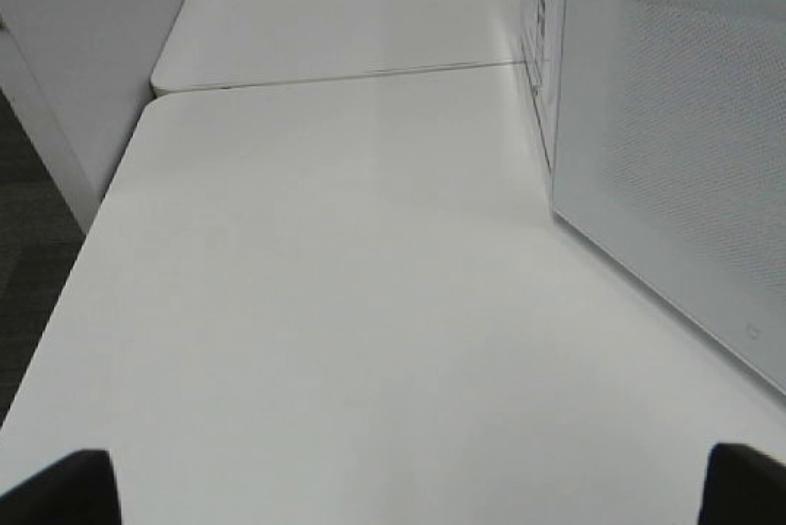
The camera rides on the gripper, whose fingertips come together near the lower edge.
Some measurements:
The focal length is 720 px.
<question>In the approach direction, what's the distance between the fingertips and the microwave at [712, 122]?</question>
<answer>~27.0 centimeters</answer>
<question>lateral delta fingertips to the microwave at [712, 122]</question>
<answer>15.4 centimeters right</answer>
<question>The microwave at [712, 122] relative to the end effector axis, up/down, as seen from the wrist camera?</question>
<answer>3.1 centimeters up</answer>
